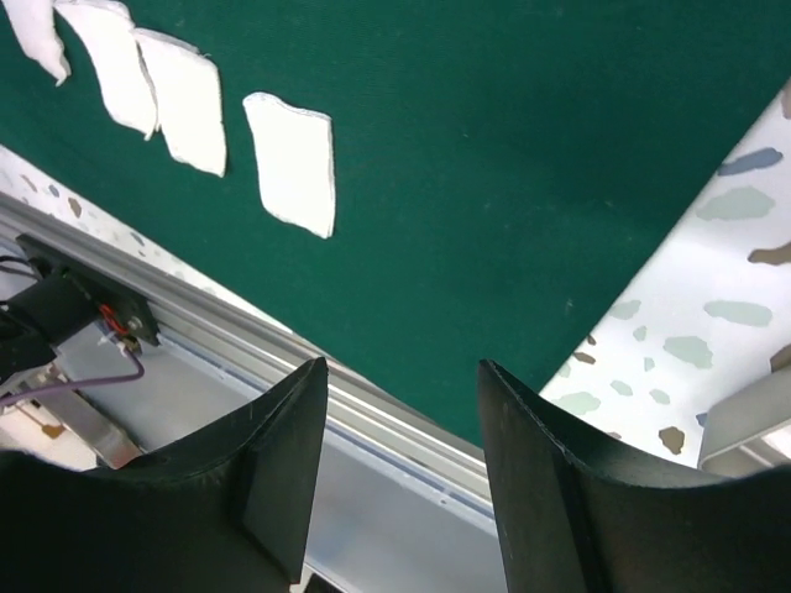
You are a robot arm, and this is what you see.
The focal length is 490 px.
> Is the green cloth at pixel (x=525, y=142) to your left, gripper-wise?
no
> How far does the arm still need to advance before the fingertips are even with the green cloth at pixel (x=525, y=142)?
Roughly 3.0 inches.
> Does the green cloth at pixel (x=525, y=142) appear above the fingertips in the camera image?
Yes.
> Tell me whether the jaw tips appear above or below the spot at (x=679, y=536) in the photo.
Above.
